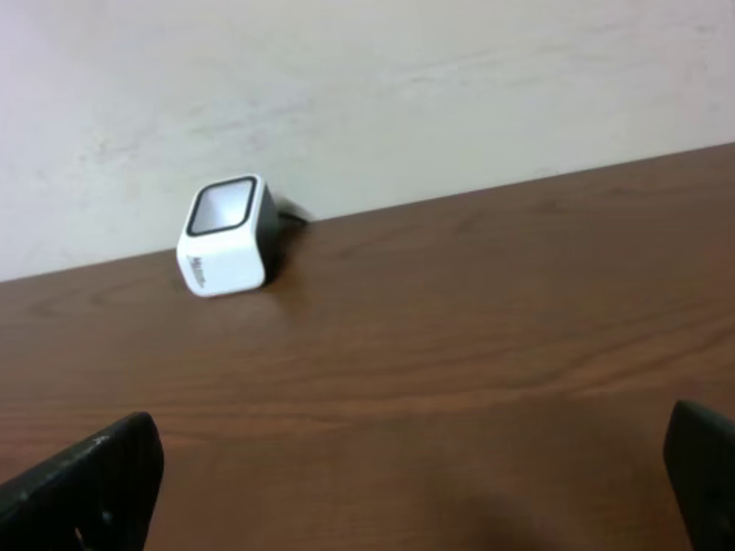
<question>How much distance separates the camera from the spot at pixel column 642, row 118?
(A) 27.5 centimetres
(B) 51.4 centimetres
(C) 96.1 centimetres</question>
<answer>(B)</answer>
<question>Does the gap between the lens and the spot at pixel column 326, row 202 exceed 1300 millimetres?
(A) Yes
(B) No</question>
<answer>(B)</answer>
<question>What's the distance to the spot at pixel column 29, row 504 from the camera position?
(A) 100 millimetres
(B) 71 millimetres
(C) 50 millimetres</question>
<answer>(B)</answer>
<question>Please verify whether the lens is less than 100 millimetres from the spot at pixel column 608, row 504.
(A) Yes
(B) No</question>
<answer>(B)</answer>
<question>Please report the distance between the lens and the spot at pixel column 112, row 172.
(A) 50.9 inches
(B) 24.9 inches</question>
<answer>(B)</answer>
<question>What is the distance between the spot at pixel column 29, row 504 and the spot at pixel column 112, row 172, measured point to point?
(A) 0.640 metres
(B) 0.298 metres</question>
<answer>(A)</answer>
